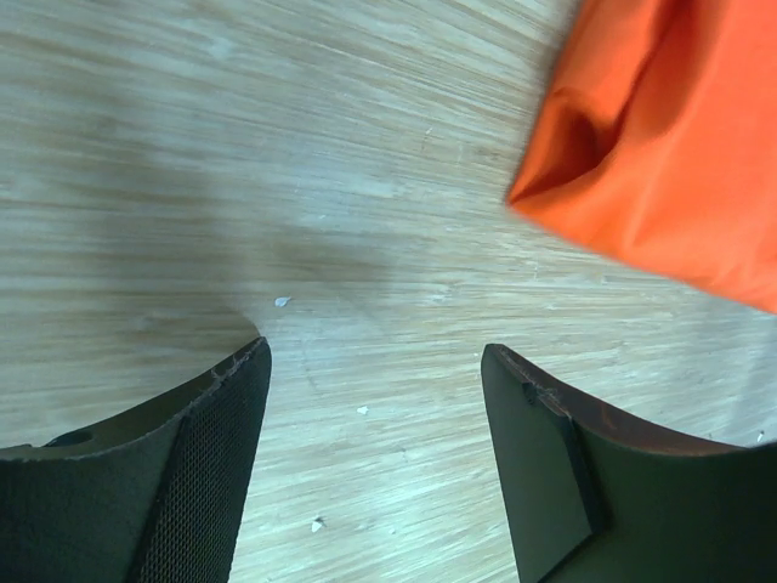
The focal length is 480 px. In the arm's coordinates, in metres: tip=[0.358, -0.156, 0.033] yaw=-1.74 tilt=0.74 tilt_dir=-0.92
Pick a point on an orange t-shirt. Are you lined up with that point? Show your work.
Orange t-shirt: at (648, 167)
Spot straight below the gripper: (346, 327)
Error right in the picture ≈ 0.104 m
Error up in the picture ≈ 0.052 m
Picture right, in the arm's axes = (cos(yaw), sin(yaw)) = (cos(-1.74), sin(-1.74)) = (-0.168, -0.986)
Picture up, in the arm's axes = (-sin(yaw), cos(yaw)) = (0.986, -0.168)
Move = error right × picture right + error up × picture up = 0.104 × (-0.168, -0.986) + 0.052 × (0.986, -0.168) = (0.034, -0.111) m
New position = tip + move = (0.358, -0.156) + (0.034, -0.111) = (0.392, -0.267) m
Length of the move = √(0.034² + (-0.111)²) = 0.116 m
Lined up (within 0.02 m)? 0.116 ≥ 0.02, so no
